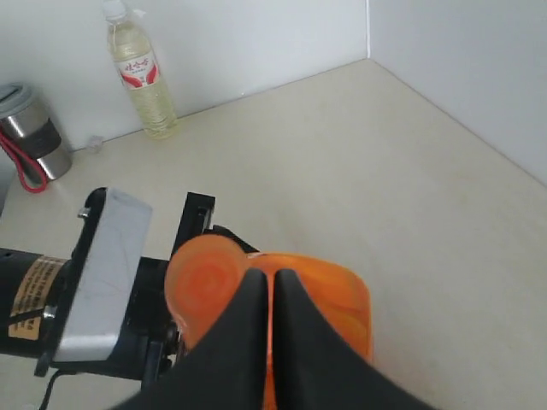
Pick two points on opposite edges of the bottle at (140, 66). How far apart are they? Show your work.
Actual size ≈ 5.9 cm
Edge pixels: (121, 75), (155, 60)
Apparent size = sqrt((155 - 121)^2 + (75 - 60)^2) = 37 px
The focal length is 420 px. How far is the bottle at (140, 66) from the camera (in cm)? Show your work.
Distance = focal length * actual size / apparent size = 420 * 5.9 / 37 = 67.0 cm
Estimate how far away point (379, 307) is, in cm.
43.0
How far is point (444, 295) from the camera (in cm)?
43.1
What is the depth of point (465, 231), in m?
0.50
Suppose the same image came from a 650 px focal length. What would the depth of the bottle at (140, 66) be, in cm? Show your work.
Distance = focal length * actual size / apparent size = 650 * 5.9 / 37 = 103.6 cm
